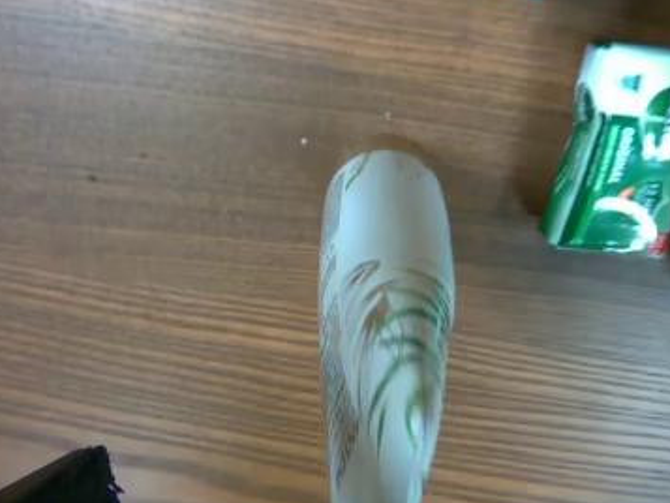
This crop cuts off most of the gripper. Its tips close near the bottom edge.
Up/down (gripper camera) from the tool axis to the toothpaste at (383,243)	up
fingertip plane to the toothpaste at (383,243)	7 centimeters
